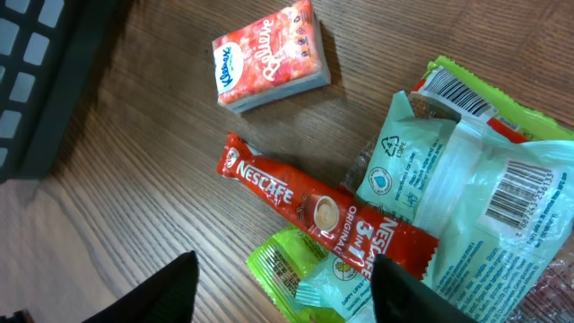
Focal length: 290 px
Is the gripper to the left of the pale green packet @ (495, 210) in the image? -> Yes.
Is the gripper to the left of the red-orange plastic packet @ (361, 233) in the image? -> Yes.
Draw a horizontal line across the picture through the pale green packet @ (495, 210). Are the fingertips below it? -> Yes.
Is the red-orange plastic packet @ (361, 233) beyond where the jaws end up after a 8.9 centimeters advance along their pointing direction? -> No.
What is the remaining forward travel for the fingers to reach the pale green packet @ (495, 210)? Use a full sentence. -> The forward distance from the fingertips along the gripper's axis to the pale green packet @ (495, 210) is 0.017 meters.
